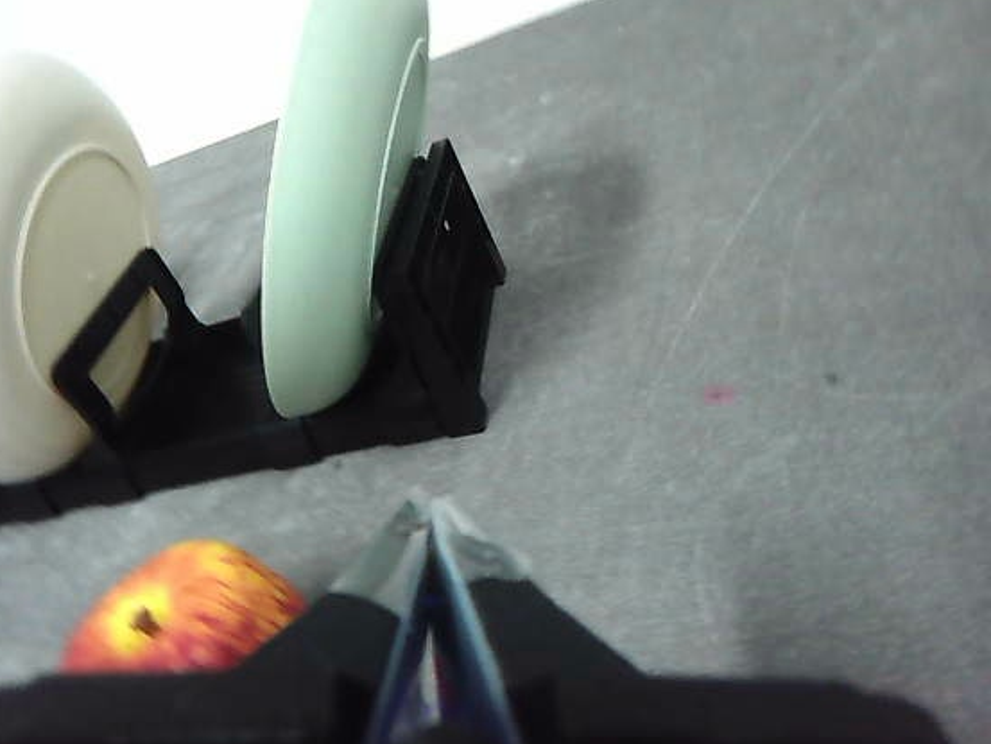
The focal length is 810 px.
Along the approach axis only, how far from the fingertips to the apple near (187,606) in centimetres? Roughly is fine.
7
what in-plane offset gets the end effector aligned with the apple near (187,606) in the wrist cam view
Give it in centimetres. Roughly is fine.
left: 7, down: 8
